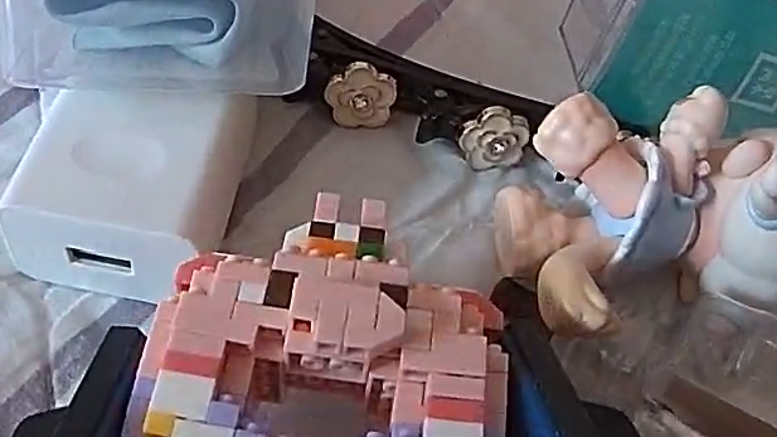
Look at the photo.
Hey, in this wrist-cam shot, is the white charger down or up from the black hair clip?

down

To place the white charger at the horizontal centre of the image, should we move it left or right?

right

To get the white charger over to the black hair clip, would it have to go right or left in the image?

right

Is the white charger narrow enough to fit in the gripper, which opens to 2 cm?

No.

